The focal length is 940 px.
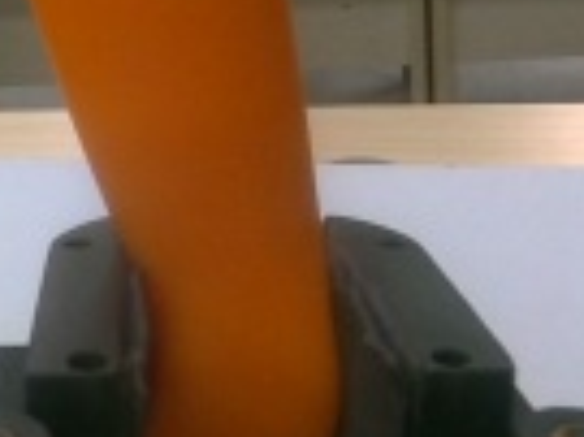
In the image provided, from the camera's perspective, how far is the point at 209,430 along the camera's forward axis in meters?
0.09

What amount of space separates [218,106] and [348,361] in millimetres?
27

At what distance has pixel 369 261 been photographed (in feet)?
0.32

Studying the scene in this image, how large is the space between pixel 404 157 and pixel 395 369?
389 mm

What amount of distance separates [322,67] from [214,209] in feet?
5.01

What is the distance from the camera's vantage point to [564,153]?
449mm

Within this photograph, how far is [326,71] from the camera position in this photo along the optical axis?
160.2 cm

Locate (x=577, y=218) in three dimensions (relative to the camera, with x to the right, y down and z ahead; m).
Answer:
(0.104, 0.000, 0.371)

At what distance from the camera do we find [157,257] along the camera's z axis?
0.09m

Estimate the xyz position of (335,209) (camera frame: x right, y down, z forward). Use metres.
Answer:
(0.016, -0.003, 0.396)

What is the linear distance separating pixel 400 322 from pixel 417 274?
11 mm

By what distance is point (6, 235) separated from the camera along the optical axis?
403 millimetres

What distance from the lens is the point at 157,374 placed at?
9.0 cm

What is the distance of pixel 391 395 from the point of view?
0.08 metres

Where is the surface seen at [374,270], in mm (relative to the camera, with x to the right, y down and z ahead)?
(8, 5, 94)

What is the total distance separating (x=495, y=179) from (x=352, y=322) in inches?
12.71

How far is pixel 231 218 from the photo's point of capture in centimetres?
8.5
